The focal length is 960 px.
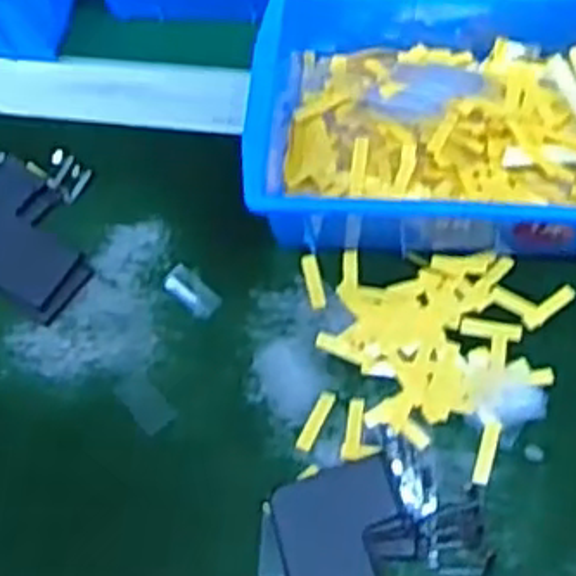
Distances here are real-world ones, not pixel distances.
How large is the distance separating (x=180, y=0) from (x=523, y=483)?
332mm

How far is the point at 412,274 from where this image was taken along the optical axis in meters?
0.501

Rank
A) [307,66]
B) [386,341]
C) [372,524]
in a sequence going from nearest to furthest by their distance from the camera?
[372,524] < [386,341] < [307,66]

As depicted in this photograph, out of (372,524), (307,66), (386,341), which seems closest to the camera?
(372,524)

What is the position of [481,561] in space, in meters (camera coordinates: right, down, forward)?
(0.088, 0.124, 0.441)

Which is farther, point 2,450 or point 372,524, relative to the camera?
point 2,450

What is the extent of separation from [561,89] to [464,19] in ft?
0.231

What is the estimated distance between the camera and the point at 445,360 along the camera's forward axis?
18.81 inches

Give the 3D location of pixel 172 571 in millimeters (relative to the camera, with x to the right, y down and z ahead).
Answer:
(-53, 132, 464)

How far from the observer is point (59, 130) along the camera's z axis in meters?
0.550

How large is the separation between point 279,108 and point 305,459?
0.593 ft

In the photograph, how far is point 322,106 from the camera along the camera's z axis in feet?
1.702

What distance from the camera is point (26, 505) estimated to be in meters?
0.478

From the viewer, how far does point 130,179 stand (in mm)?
542

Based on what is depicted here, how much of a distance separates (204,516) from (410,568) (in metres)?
0.100

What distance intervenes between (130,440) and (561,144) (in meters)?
0.263

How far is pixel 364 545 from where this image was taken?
43.2cm

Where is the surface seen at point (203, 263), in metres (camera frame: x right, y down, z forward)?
(-0.045, -0.013, 0.516)

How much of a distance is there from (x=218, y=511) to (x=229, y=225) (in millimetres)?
148

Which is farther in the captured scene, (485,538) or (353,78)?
(353,78)

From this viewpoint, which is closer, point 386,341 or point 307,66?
point 386,341

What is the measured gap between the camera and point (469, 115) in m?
0.498

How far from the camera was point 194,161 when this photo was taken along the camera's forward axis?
21.12 inches
